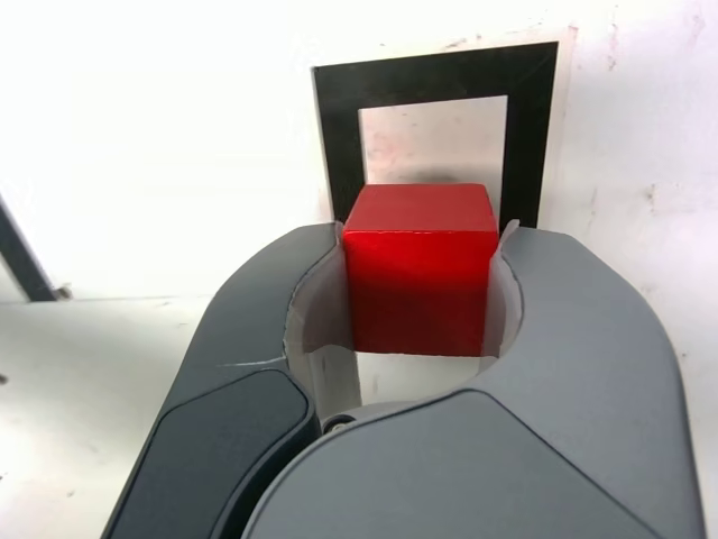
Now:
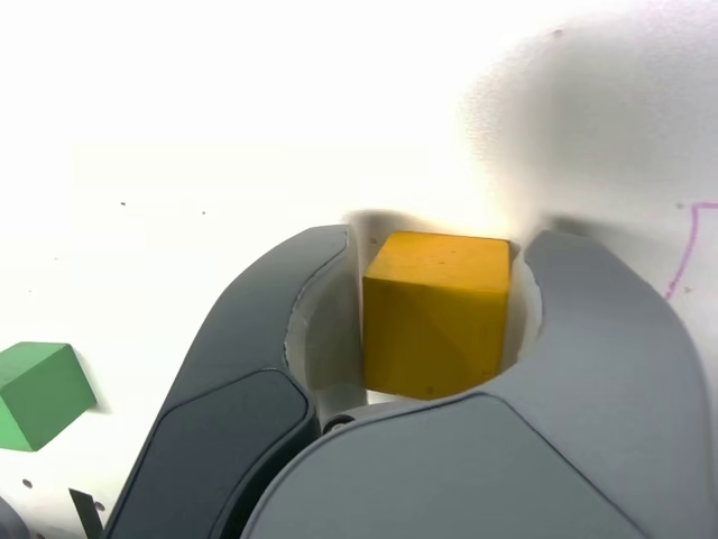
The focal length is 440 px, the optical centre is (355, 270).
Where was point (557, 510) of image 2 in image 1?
on the gripper
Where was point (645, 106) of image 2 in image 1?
out of view
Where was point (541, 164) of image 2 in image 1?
out of view
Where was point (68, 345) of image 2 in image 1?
out of view
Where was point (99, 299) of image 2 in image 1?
out of view
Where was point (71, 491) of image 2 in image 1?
out of view
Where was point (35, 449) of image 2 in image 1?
out of view
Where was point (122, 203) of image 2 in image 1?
out of view
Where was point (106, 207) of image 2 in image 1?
out of view
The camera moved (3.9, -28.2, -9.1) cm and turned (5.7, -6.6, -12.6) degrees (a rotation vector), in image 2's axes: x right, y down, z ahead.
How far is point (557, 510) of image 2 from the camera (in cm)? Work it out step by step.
Same point in image 1: it moves with the camera, so can't triangulate
Depth by eye ≈ 5.1 cm
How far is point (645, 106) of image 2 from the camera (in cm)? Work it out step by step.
Same point in image 1: out of view, so can't triangulate
Depth by eye ≈ 12.2 cm
